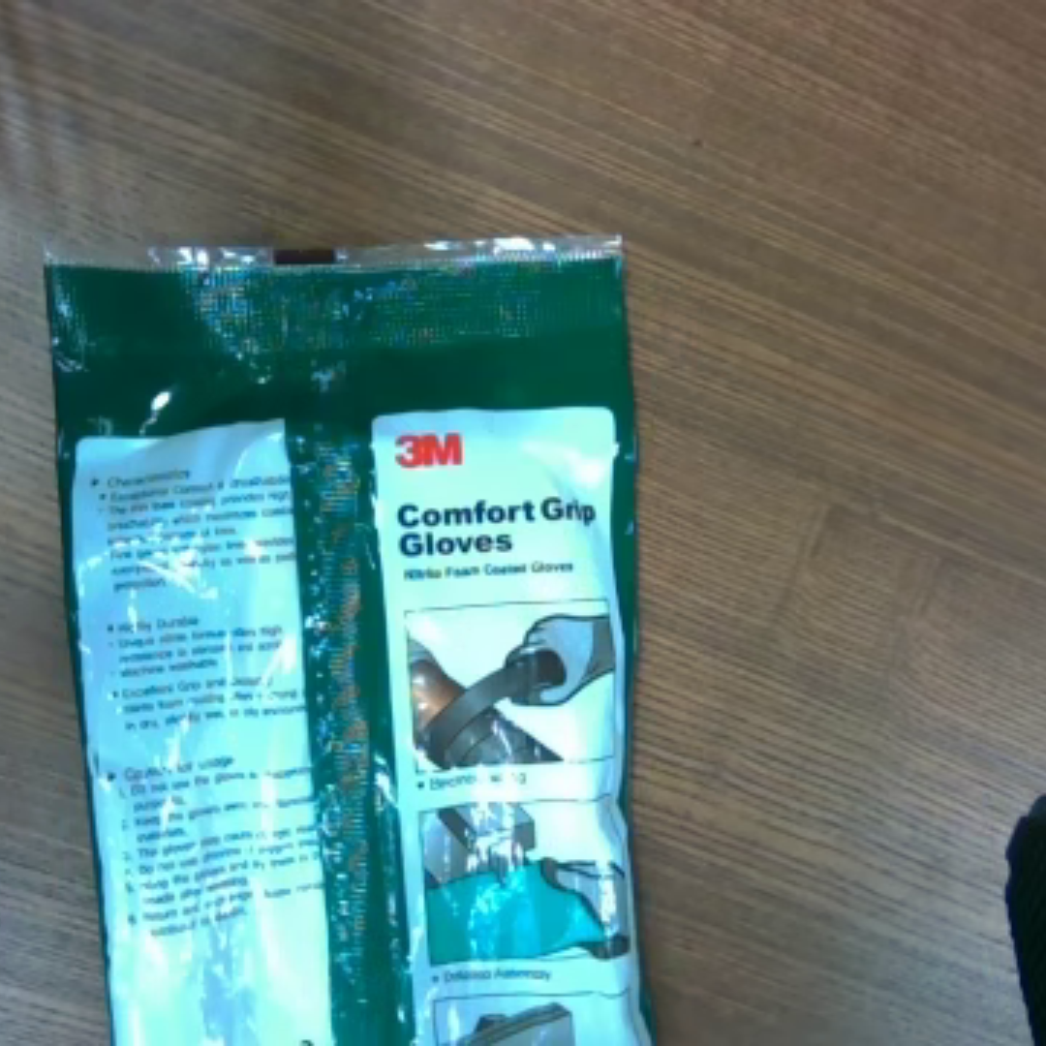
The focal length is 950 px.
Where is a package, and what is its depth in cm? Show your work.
Position in the image: (347, 411)
Endpoints: (75, 654), (635, 639)
Span in pixels = √((635 - 75)² + (654 - 639)²) = 560 px
Real span ≈ 13.4 cm
Distance = focal length × real span / span in pixels = 950 × 13.4 / 560 = 22.7 cm
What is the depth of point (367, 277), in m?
0.235
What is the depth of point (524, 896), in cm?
22.6
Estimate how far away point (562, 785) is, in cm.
22.6
